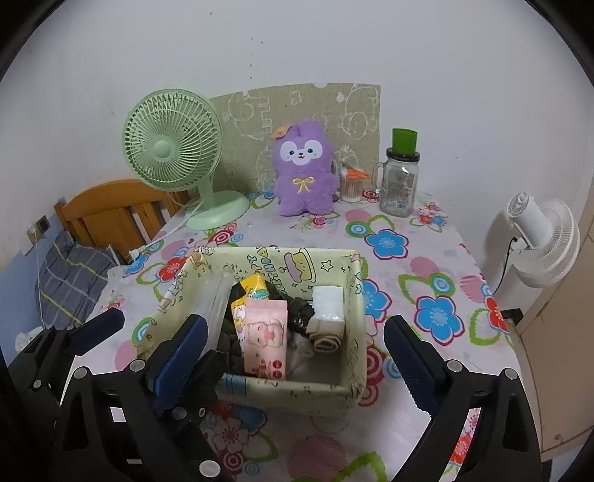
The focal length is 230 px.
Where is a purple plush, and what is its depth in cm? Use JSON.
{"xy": [302, 170], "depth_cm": 44.6}
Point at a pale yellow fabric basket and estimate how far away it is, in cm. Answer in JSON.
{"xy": [297, 392], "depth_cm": 13.2}
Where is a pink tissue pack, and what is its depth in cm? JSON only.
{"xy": [265, 341], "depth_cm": 19.3}
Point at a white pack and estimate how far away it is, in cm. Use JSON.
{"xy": [326, 303], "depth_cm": 23.2}
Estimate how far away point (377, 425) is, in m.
0.17
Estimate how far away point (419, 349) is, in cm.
7.9
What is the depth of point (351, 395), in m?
0.13
